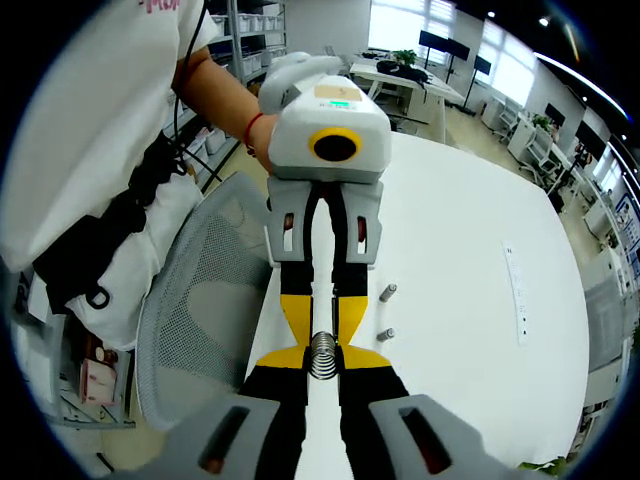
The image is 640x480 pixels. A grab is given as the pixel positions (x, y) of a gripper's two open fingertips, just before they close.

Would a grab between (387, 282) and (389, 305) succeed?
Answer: Yes

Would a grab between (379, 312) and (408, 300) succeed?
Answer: No

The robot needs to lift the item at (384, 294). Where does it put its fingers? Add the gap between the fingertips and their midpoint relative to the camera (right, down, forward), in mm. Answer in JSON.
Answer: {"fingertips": [[379, 287], [395, 300]], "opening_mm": 36, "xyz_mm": [109, 79, 343]}

